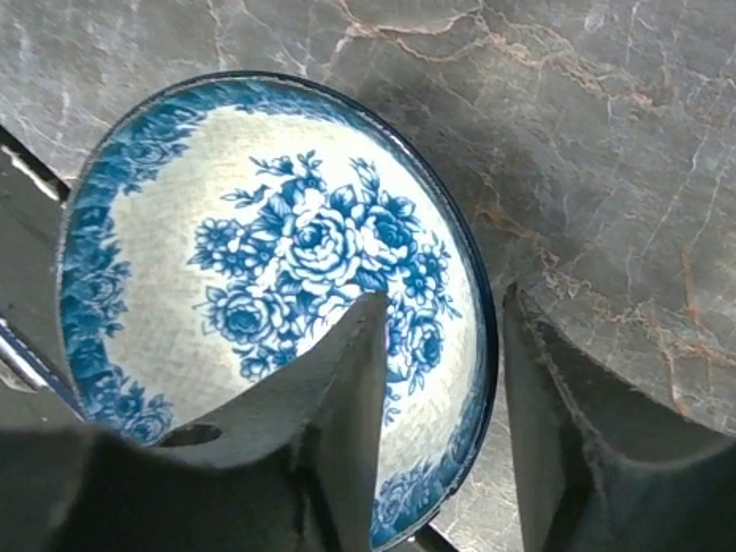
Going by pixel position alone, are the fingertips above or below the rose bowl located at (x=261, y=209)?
In the image, the fingertips are below the rose bowl located at (x=261, y=209).
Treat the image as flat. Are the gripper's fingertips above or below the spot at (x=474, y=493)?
The gripper's fingertips appear above the spot at (x=474, y=493) in the image.
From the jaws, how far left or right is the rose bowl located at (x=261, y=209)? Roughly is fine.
Just about 5 cm to the left.
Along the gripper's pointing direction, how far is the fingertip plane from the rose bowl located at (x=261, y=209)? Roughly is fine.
Still 4 cm.
